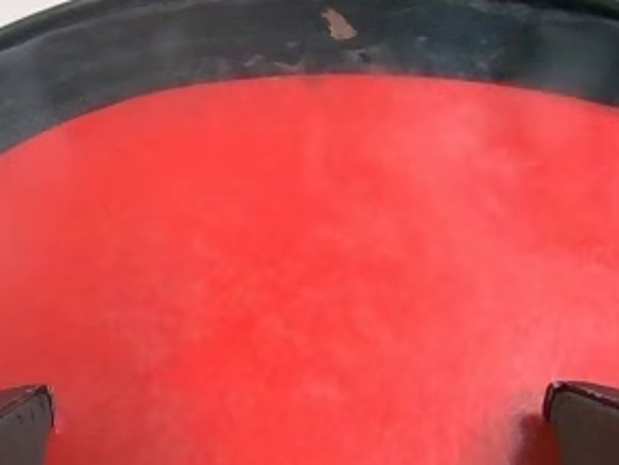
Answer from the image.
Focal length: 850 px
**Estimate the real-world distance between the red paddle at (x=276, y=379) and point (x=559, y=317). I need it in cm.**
3.9 cm

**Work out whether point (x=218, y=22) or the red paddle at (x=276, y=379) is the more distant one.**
point (x=218, y=22)

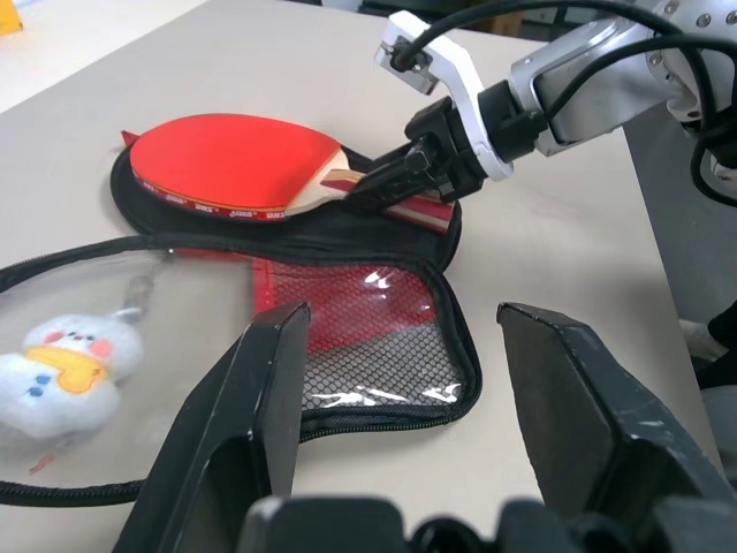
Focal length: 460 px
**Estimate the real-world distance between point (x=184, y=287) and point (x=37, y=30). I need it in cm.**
52.1 cm

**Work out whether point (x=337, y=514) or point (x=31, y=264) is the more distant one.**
point (x=31, y=264)

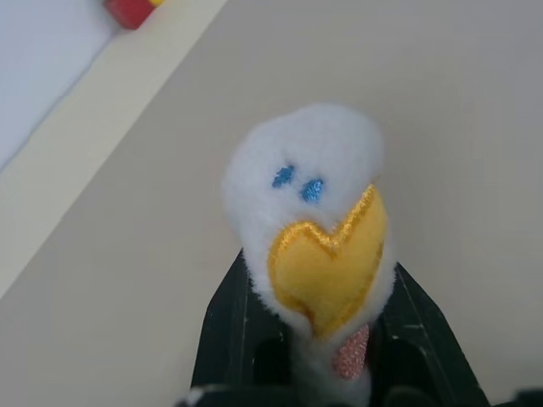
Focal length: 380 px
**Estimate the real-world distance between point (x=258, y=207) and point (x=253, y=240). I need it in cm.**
0.6 cm

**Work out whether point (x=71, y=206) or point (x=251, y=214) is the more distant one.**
point (x=71, y=206)

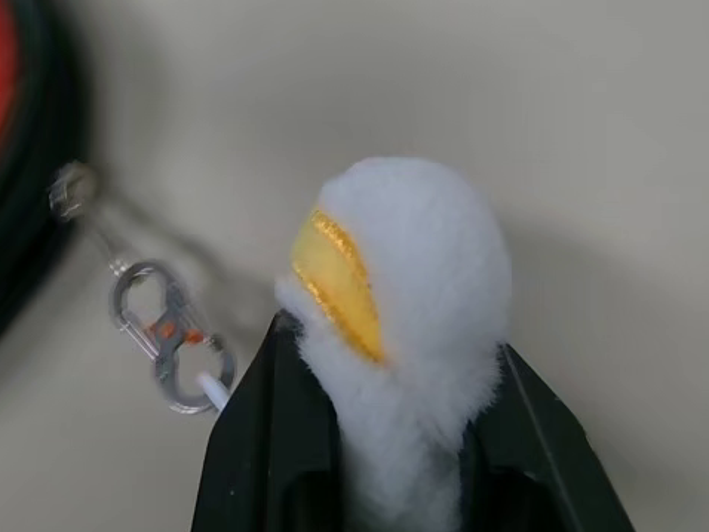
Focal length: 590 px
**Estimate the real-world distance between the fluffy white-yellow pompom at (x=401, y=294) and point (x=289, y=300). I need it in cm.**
1.6 cm

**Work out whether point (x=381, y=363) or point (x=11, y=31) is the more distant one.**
point (x=11, y=31)

